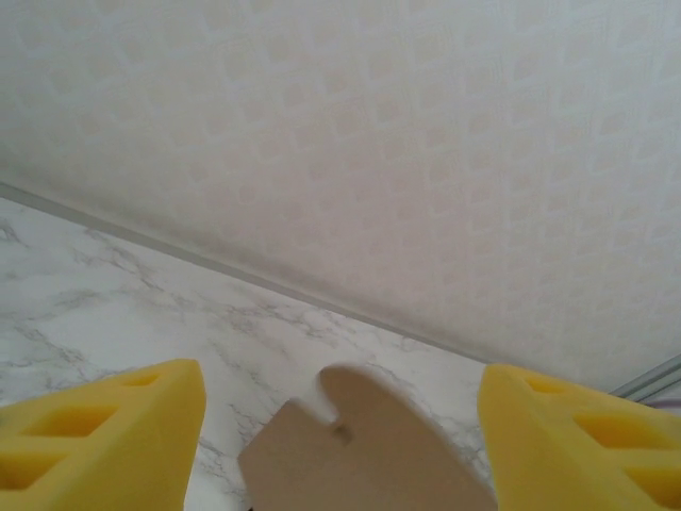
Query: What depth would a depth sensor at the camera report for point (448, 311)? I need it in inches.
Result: 26.6 inches
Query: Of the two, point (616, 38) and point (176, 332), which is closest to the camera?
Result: point (616, 38)
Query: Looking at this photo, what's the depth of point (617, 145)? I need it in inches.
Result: 18.5 inches
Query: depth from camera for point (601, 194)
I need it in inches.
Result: 20.3 inches
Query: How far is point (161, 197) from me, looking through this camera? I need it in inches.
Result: 21.1 inches
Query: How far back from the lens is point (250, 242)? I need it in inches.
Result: 23.0 inches
